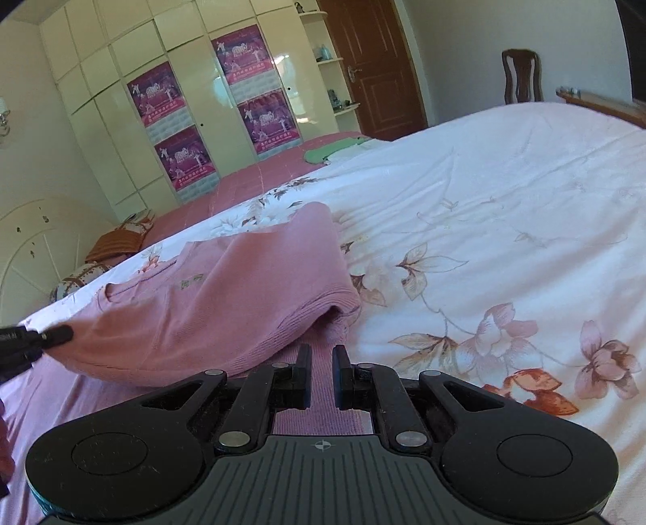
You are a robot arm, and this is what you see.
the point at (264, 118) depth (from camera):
82.0 in
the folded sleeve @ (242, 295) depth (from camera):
8.4 in
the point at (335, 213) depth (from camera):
12.9 in
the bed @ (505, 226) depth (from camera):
8.6 in
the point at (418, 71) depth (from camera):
98.5 in
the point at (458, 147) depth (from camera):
14.6 in
